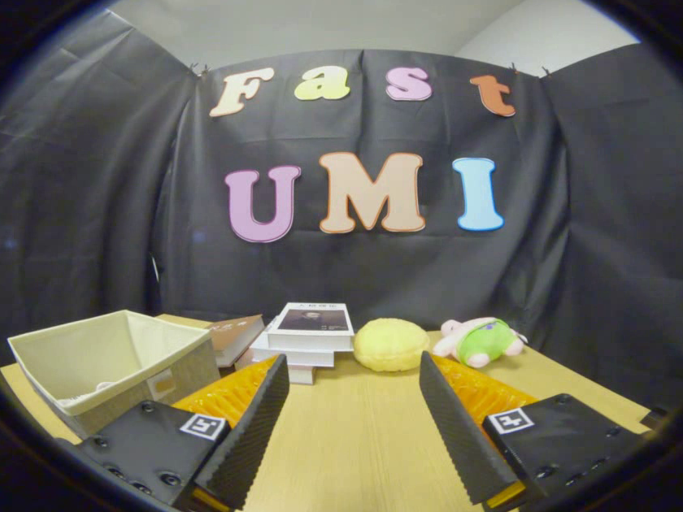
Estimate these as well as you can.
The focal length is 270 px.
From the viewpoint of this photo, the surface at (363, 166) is 0.935 m away.
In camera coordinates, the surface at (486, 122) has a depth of 0.897 m.
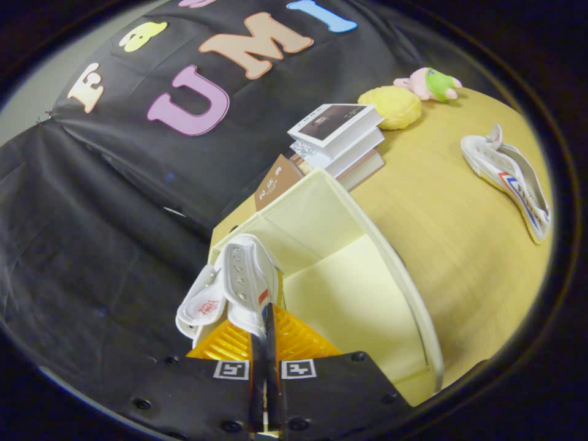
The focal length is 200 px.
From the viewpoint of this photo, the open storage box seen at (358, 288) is 0.251 m away.
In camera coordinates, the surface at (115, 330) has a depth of 0.358 m.
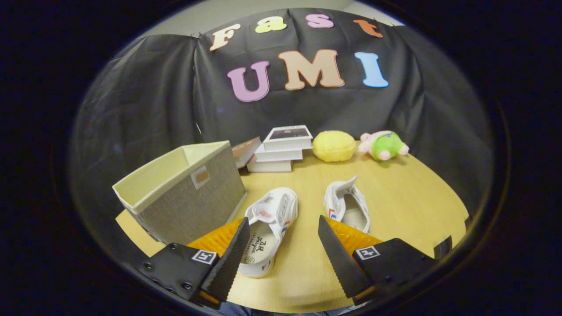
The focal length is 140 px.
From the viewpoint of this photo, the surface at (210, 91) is 0.876 m away.
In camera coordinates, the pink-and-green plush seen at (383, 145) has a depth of 0.413 m.
